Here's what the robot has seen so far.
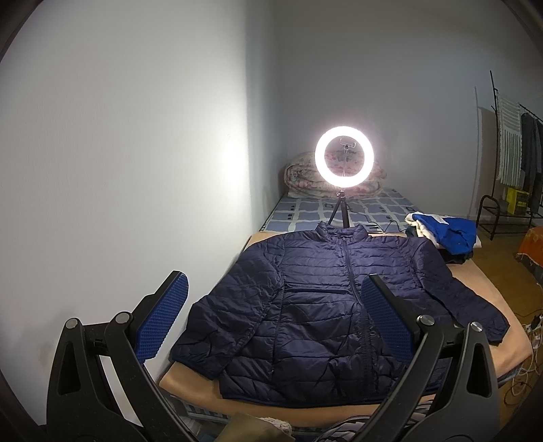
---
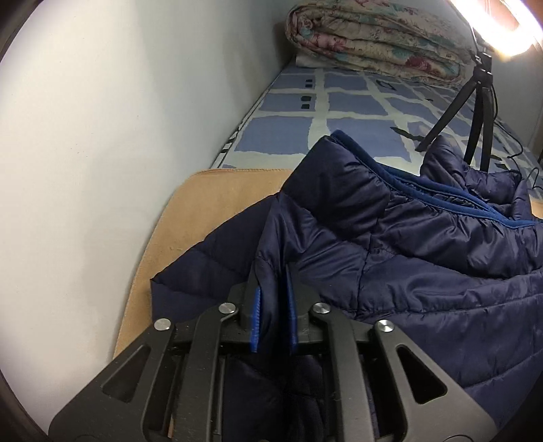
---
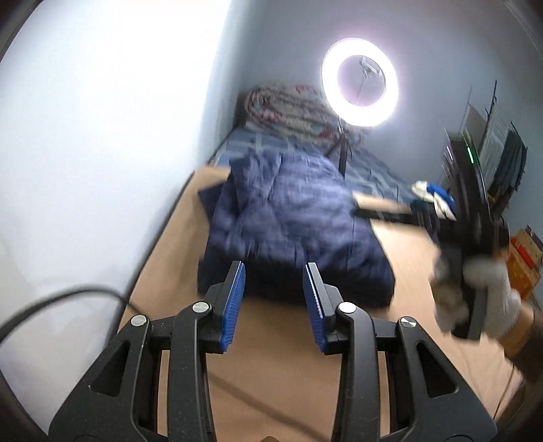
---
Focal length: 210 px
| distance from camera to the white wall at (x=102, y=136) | 5.3 inches. |
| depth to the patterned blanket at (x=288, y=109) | 38.6 inches. |
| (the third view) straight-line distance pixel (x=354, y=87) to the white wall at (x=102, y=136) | 23.6 inches. |
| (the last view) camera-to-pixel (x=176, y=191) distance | 15.5 inches. |
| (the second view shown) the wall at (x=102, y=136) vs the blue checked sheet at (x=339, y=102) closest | The wall. |
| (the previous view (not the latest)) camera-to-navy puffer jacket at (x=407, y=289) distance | 4.2 inches. |
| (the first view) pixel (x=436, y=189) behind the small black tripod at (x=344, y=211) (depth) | 28.1 inches. |
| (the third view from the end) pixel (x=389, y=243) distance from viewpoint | 28.6 inches. |
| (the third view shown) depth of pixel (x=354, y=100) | 19.9 inches. |
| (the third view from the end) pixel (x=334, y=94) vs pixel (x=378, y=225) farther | Pixel (x=334, y=94). |
